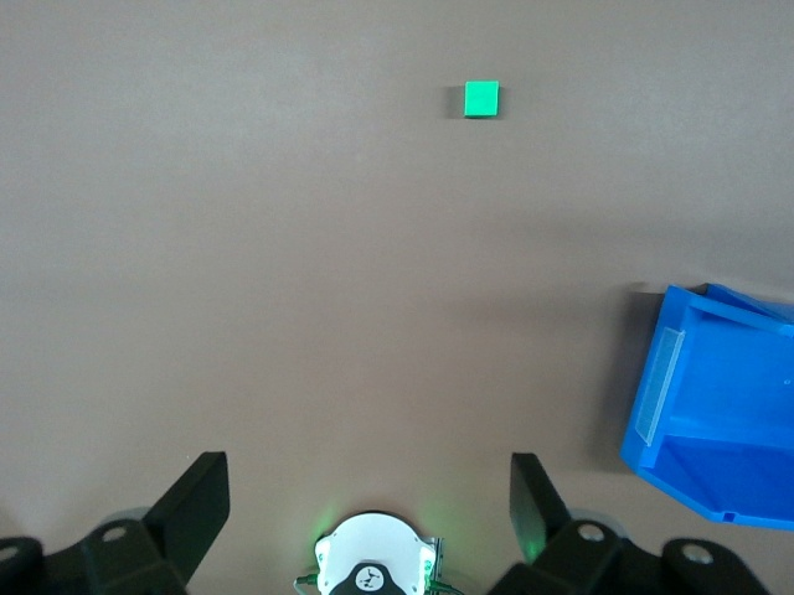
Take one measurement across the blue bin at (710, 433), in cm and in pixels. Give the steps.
Real size ≈ 27.7 cm
Edge pixels: (707, 288), (707, 517)
Size in the image = 517 - 288 = 229 px
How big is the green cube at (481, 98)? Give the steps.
Real size ≈ 3.7 cm
Edge pixels: (481, 81), (481, 117)
Size in the image = 117 - 81 = 36 px
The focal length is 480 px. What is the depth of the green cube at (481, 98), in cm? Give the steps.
Distance from the camera = focal length × real size / size in the image = 480 × 3.7 / 36 = 49.3 cm
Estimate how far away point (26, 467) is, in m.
0.75
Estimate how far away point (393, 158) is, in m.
0.59
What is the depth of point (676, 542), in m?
0.10
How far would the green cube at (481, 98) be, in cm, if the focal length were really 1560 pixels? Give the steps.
Distance from the camera = focal length × real size / size in the image = 1560 × 3.7 / 36 = 160.3 cm
